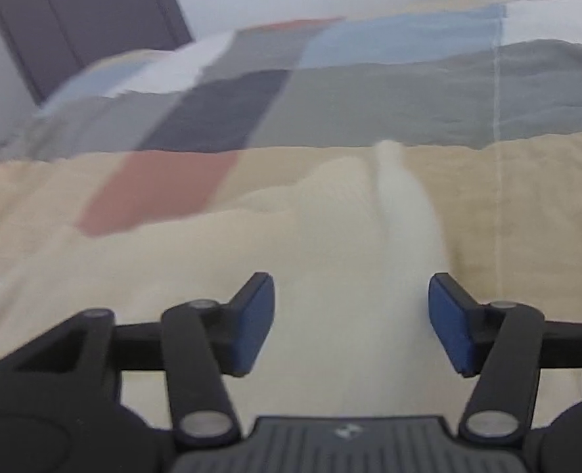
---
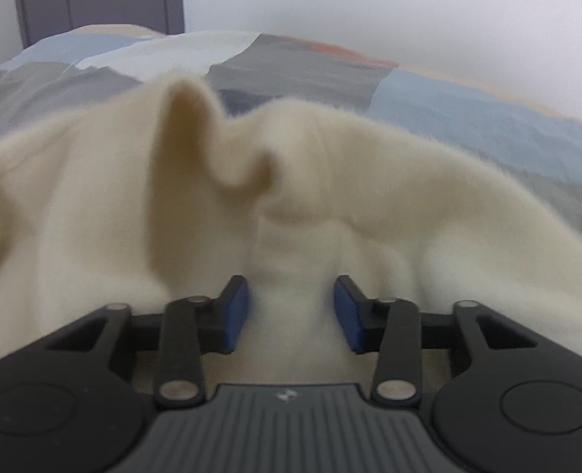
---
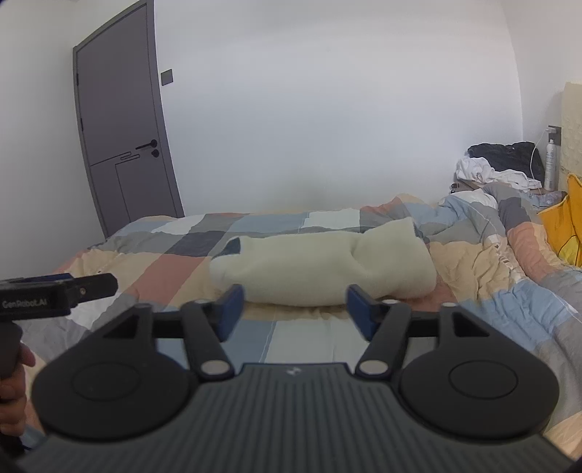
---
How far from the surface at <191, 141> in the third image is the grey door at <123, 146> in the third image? Looks like 62.0 cm.
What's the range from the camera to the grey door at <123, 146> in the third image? Around 163.9 cm.
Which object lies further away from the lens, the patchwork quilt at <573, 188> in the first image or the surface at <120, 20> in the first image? The surface at <120, 20> in the first image, by depth.
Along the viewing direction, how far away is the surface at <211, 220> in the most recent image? About 112.6 cm.
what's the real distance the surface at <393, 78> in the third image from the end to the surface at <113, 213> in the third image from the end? Close to 35.8 cm.
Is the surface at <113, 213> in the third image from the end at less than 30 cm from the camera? no
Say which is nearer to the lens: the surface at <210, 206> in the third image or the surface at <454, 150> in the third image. the surface at <454, 150> in the third image
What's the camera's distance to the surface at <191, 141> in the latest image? Roughly 153.4 cm.
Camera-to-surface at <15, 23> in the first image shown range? Roughly 165.4 cm from the viewpoint.
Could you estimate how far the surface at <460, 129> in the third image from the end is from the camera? The depth is 41.5 cm.
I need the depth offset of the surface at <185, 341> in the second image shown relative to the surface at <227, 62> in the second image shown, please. -32.0 cm.
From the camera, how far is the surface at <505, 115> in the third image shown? Its depth is about 109.8 cm.
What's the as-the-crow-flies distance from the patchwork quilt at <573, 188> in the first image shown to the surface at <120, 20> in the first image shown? Around 156.6 cm, point to point.
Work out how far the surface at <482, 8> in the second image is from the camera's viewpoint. The surface at <482, 8> in the second image sits about 64.1 cm away.
